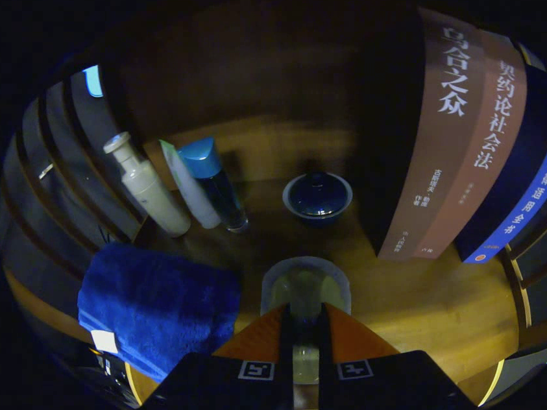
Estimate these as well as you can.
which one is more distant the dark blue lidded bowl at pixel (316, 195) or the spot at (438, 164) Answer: the dark blue lidded bowl at pixel (316, 195)
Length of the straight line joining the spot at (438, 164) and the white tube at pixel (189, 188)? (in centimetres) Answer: approximately 23.6 centimetres
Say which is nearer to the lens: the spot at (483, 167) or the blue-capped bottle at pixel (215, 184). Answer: the spot at (483, 167)
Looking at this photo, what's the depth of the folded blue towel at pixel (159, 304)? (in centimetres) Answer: approximately 14.7 centimetres
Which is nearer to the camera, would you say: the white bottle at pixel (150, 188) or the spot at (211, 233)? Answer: the white bottle at pixel (150, 188)
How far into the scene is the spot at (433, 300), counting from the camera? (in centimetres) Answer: approximately 14.5 centimetres
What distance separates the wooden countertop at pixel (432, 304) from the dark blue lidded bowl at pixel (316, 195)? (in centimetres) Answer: approximately 18.0 centimetres
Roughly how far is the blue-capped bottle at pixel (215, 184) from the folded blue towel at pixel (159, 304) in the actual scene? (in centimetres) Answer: approximately 14.0 centimetres
